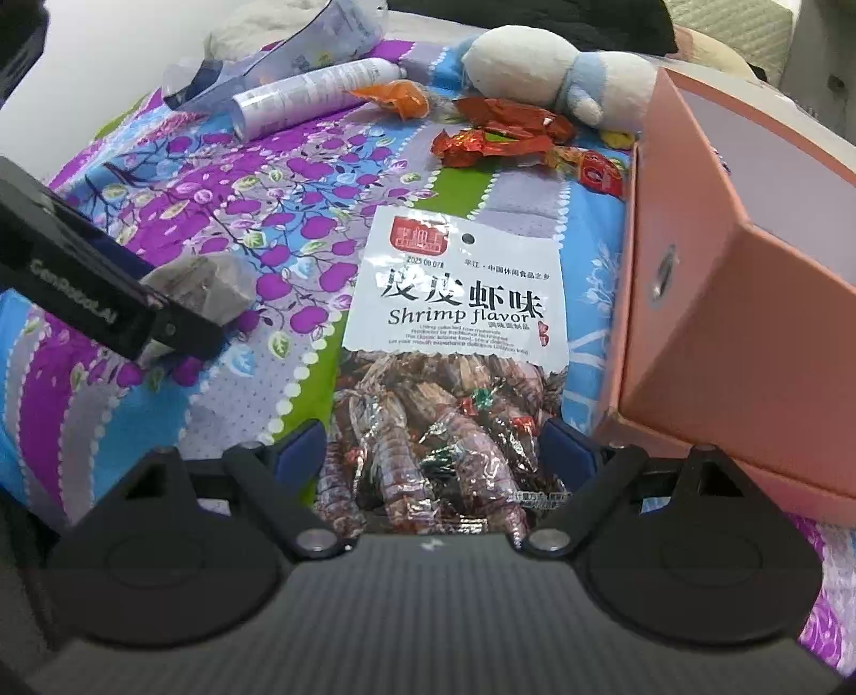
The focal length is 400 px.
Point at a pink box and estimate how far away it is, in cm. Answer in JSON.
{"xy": [732, 348], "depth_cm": 9.3}
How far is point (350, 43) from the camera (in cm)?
38.2
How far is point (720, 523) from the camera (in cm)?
5.0
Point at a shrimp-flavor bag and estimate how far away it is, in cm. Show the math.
Pixel: (453, 370)
Edge pixels: (341, 365), (558, 404)
Apparent span = sqrt((558 - 341)**2 + (404 - 365)**2) = 220 px
Physical span ~ 10.1 cm
Depth = focal length * physical span / apparent span = 400 * 10.1 / 220 = 18.4 cm
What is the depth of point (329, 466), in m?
0.149
